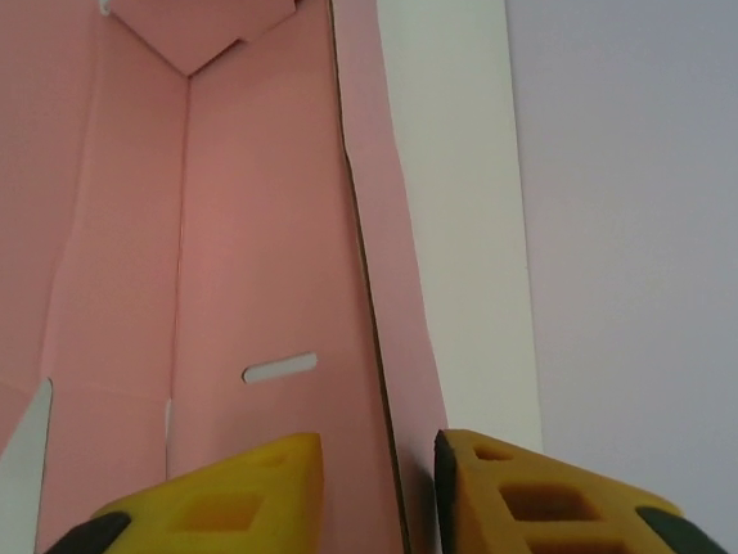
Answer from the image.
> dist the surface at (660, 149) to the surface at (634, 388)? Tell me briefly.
It's about 0.245 m.
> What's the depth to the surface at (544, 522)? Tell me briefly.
The surface at (544, 522) sits about 0.062 m away.
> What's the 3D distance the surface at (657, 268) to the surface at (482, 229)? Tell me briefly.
Estimated: 0.179 m.
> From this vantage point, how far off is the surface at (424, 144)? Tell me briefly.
Somewhere near 0.500 m.
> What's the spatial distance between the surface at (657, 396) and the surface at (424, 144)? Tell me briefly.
About 0.342 m, straight-line.
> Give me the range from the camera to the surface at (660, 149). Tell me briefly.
The camera is 0.493 m from the surface at (660, 149).
